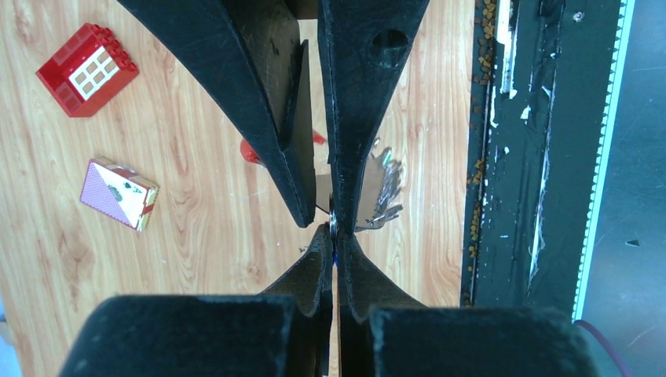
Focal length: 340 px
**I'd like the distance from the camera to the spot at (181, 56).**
0.071 metres.

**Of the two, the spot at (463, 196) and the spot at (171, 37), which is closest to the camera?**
The spot at (171, 37) is closer to the camera.

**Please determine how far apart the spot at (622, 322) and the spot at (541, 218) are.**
Close to 0.171 metres.

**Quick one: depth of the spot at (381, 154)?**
0.407 metres from the camera.

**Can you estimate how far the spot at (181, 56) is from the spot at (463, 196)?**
About 0.384 metres.

